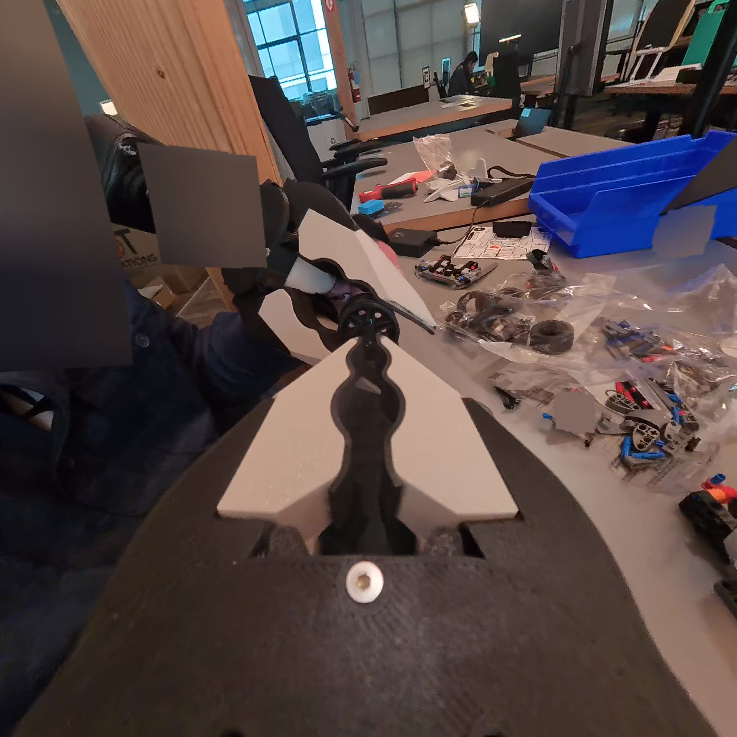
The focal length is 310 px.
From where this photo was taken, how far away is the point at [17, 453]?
19.0 centimetres

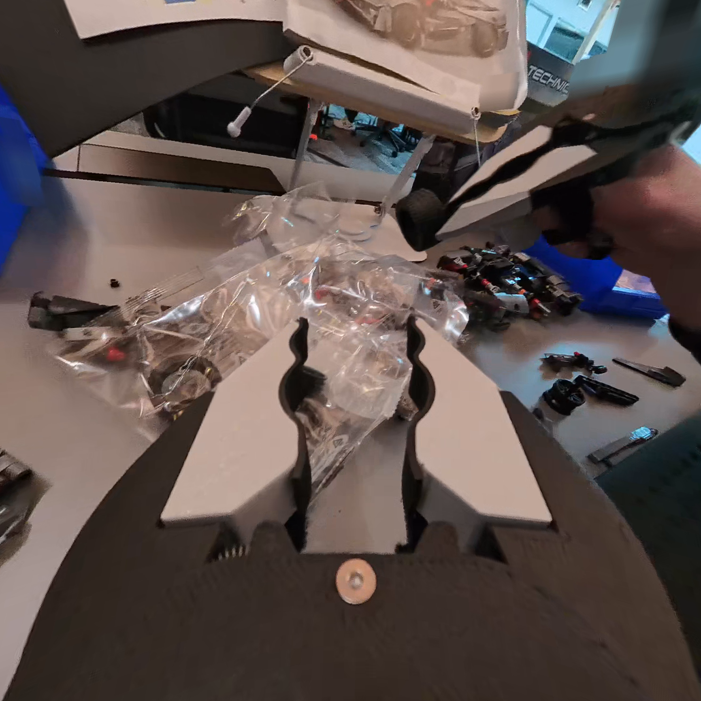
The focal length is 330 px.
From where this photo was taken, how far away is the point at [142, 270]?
30.5 centimetres

